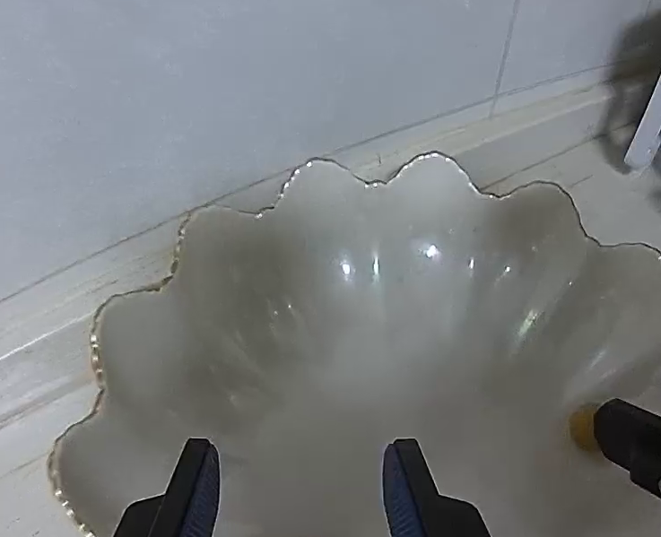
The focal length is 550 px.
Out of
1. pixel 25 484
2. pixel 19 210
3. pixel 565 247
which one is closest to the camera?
pixel 19 210

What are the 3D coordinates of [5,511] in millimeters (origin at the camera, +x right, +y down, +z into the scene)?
(-156, 115, 213)

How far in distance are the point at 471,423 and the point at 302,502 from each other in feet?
0.290

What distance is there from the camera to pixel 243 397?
0.801ft

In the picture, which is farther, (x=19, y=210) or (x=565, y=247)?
(x=565, y=247)

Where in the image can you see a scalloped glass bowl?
[382,377]

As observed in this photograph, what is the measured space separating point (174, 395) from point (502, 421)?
0.502 feet

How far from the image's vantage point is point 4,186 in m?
0.187

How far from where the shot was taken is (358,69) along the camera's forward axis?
258mm

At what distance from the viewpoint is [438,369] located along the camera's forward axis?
0.268 m

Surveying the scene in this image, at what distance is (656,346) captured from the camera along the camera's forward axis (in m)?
0.232

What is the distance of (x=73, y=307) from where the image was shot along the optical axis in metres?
0.238

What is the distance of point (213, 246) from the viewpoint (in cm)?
24.3

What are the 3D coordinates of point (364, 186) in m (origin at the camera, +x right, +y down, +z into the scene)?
(0.017, -0.041, 0.272)

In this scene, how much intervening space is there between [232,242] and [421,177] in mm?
100

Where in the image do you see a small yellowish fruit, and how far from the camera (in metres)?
(580,429), 0.237 metres

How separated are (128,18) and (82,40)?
1.8cm

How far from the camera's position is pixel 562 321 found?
0.862 ft

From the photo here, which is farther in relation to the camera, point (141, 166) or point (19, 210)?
point (141, 166)
